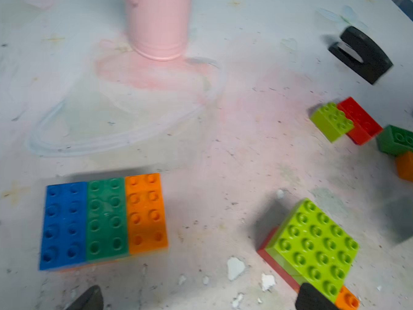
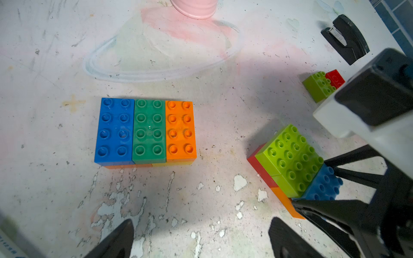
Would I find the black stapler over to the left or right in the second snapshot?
Right
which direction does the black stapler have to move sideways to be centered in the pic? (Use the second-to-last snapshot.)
Left
